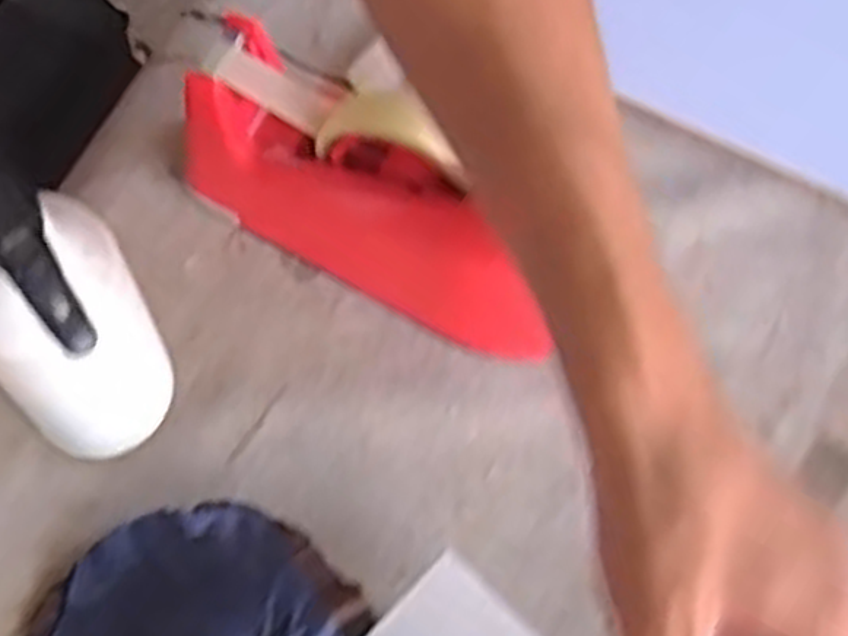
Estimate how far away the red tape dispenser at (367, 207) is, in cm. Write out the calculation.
Endpoints: (182, 120), (542, 317)
Real size ≈ 18.8 cm
Apparent size = sqrt((542 - 182)^2 + (317 - 120)^2) = 410 px
Focal length ≈ 1140 px
Distance from the camera = focal length * real size / apparent size = 1140 * 18.8 / 410 = 52.3 cm
